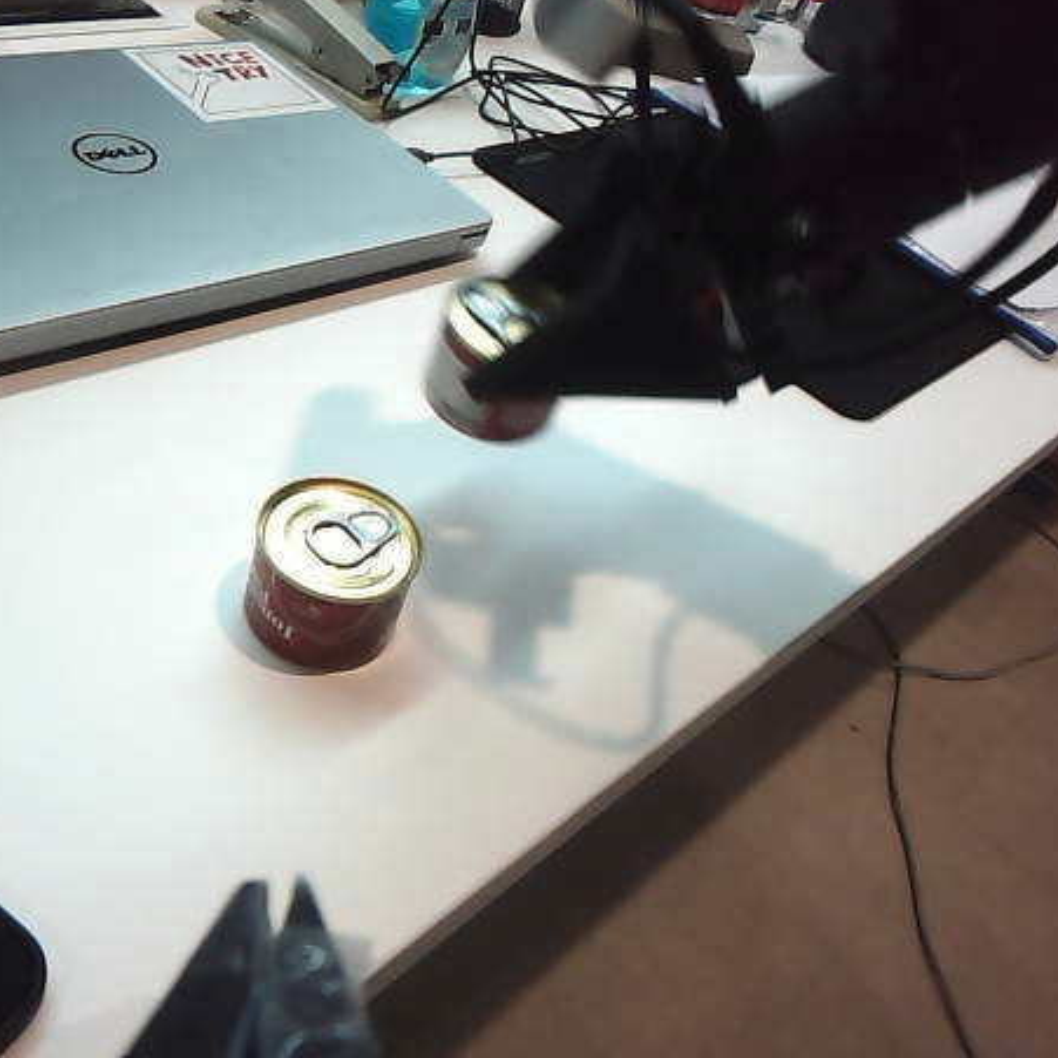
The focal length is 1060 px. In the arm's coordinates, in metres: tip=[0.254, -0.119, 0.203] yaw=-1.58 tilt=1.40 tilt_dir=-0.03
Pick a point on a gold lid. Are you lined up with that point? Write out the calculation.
Gold lid: pixel (341, 540)
Spot straight below the gripper: below the image
Error right in the image ~ 0.016 m
Error up in the image ~ 0.206 m
Image right, in the arm's axes = (cos(yaw), sin(yaw)) = (cos(-1.58), sin(-1.58)) = (-0.009, -1.000)
Image up, in the arm's axes = (-sin(yaw), cos(yaw)) = (1.000, -0.009)
Move = error right * image right + error up * image up = 0.016 * (-0.009, -1.000) + 0.206 * (1.000, -0.009) = (0.206, -0.018) m
New position = tip + move = (0.254, -0.119) + (0.206, -0.018) = (0.460, -0.137) m
Distance to move = sqrt(0.206**2 + (-0.018)**2) = 0.207 m
Lined up (within 0.02 m)? 0.207 >= 0.02, so no
